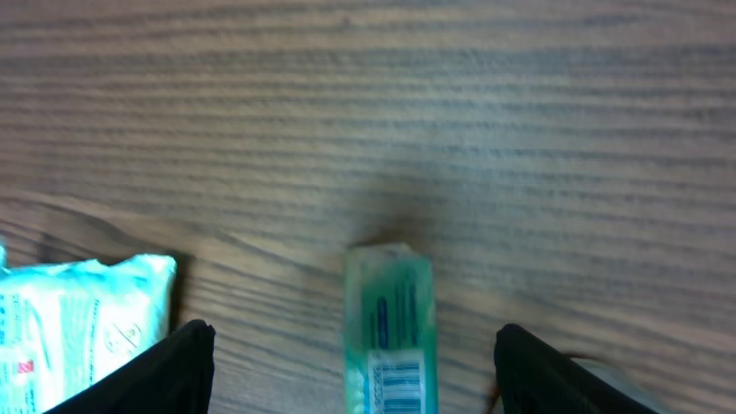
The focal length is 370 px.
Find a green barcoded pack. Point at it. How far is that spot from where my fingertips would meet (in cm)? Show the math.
Where the fingertips would meet: pixel (363, 342), depth ≈ 9.5 cm
Green barcoded pack: pixel (389, 289), depth ≈ 10.7 cm
Ahead = object depth - fingertip depth = 10.7 - 9.5 = 1.2 cm
Right of the fingertips ≈ 0.7 cm
Down from the fingertips ≈ -1.1 cm
Straight-line distance = sqrt(ahead^2 + right^2 + down^2) = sqrt(1.2^2 + 0.7^2 + (-1.1)^2) = 1.8 cm
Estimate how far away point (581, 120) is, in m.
0.15
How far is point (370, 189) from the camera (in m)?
0.16
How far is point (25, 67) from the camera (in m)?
0.18
